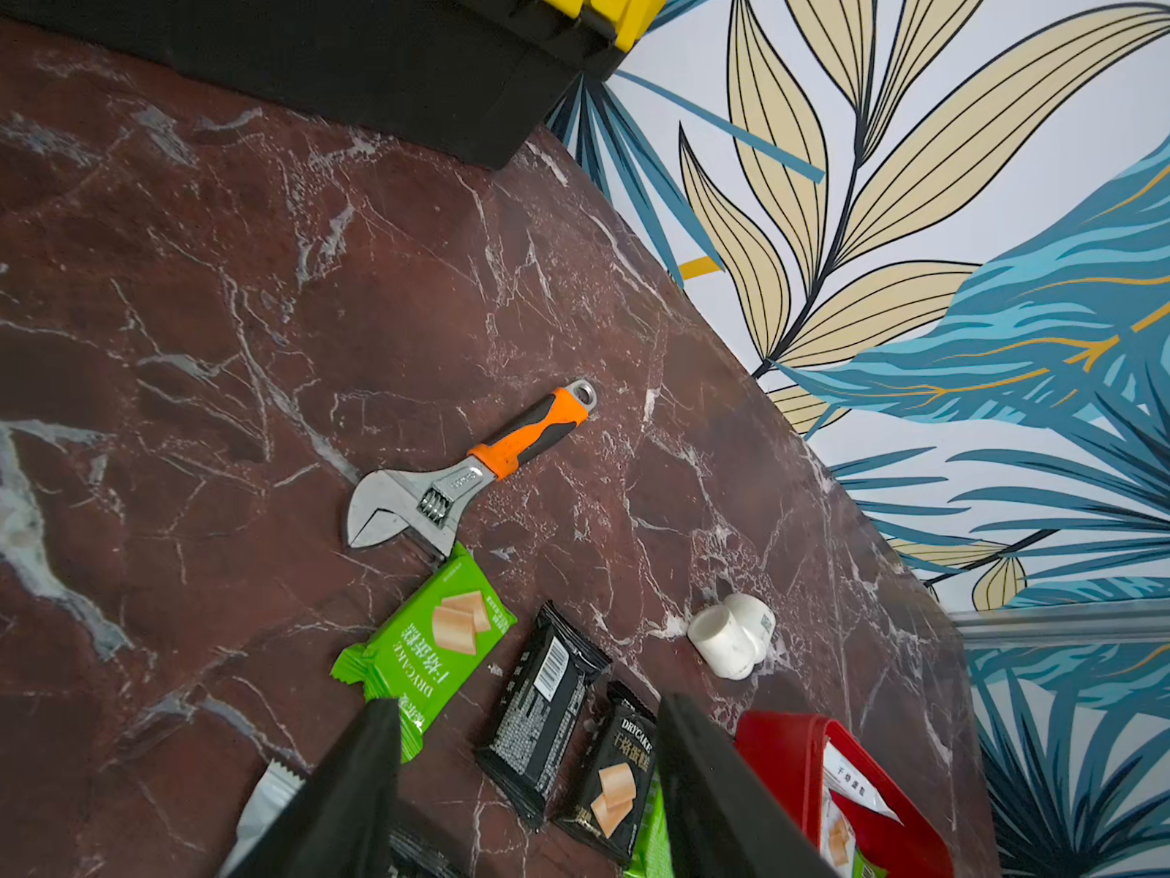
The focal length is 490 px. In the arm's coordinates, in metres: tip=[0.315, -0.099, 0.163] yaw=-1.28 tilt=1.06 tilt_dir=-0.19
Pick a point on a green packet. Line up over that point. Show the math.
Green packet: at (423, 653)
Spot straight below the gripper: (293, 693)
Gap right in the image ≈ 0.050 m
Gap up in the image ≈ 0.014 m
Image right, in the arm's axes = (cos(yaw), sin(yaw)) = (cos(-1.28), sin(-1.28)) = (0.287, -0.958)
Image up, in the arm's axes = (-sin(yaw), cos(yaw)) = (0.958, 0.287)
Move = gap right × image right + gap up × image up = 0.050 × (0.287, -0.958) + 0.014 × (0.958, 0.287) = (0.028, -0.044) m
Target = tip + move = (0.315, -0.099) + (0.028, -0.044) = (0.343, -0.143) m
Distance to move = √(0.028² + (-0.044)²) = 0.052 m
Already lined up (within 0.02 m)? 0.052 ≥ 0.02, so no
